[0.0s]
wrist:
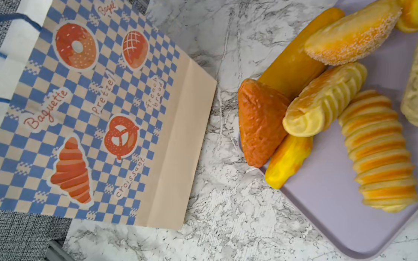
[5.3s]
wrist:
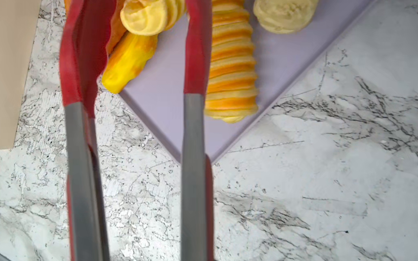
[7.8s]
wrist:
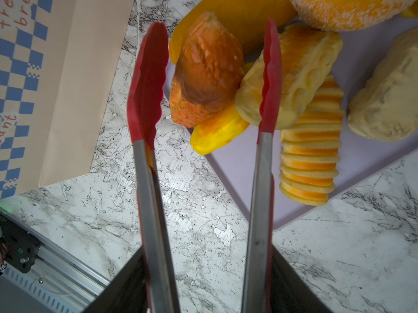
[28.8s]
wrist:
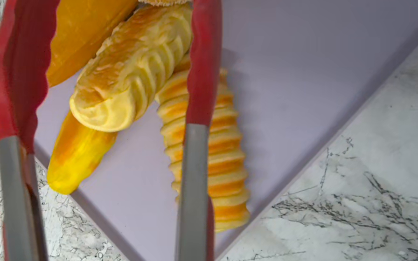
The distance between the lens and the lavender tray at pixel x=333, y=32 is 324 mm.
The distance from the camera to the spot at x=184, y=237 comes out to 79 mm.
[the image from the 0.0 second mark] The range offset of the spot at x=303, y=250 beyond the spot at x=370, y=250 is 49 mm.
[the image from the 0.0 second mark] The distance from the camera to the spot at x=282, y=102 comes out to 324 mm.
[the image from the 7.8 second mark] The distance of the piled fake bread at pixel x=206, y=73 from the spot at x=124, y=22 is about 203 mm.
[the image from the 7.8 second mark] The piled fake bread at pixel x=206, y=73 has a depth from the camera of 123 mm.
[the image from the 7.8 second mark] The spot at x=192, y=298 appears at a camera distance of 301 mm.
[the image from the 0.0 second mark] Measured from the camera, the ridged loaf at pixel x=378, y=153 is 268 mm away.
